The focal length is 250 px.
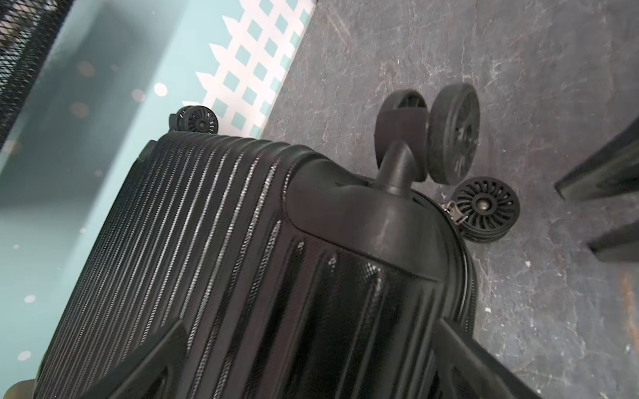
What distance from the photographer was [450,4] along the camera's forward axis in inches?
14.36

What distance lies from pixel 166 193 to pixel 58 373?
0.731 feet

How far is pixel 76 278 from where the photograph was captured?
425mm

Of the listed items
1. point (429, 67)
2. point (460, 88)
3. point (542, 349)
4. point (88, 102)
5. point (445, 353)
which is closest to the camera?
point (445, 353)

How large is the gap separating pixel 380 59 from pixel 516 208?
288mm

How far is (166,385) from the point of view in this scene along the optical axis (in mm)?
85

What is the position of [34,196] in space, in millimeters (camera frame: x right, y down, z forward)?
(-435, -5, 365)

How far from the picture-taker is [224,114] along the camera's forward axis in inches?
21.16

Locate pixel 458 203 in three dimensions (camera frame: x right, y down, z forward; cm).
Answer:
(14.1, 0.3, 26.6)

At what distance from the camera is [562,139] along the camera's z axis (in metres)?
0.251

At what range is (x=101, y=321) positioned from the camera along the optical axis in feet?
0.770

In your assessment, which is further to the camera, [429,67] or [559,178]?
[429,67]

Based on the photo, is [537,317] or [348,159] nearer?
[537,317]

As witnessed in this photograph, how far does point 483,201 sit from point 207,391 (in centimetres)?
26.7

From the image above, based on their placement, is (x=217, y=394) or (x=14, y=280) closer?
(x=217, y=394)

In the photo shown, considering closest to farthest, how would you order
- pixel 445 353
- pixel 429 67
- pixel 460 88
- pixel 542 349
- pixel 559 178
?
pixel 445 353
pixel 460 88
pixel 542 349
pixel 559 178
pixel 429 67

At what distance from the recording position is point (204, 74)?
1.604ft

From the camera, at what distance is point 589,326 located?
0.210 metres

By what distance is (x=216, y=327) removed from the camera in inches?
5.57

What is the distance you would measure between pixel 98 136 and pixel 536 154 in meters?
0.600

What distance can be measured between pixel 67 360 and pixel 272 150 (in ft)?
1.016

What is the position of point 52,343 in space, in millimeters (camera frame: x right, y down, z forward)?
(-325, 164, 298)

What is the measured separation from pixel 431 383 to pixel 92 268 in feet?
1.201
